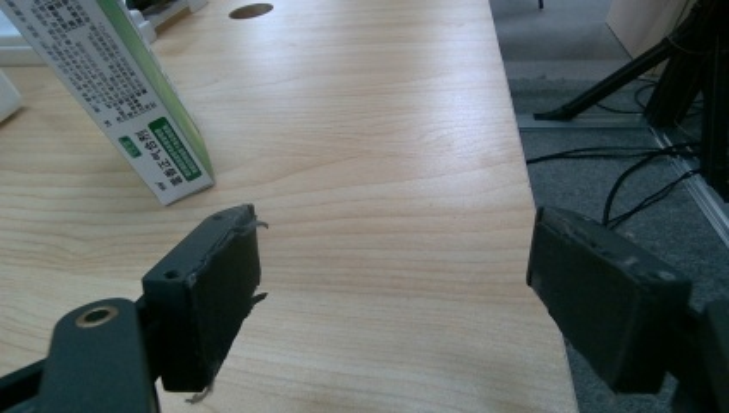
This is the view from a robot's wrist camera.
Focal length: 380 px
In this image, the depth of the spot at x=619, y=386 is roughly 65 mm.
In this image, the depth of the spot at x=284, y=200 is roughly 185 mm.
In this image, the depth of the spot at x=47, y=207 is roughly 202 mm.
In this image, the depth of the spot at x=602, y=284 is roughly 69 mm.
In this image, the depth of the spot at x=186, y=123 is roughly 192 mm.
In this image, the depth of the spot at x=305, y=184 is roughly 191 mm.
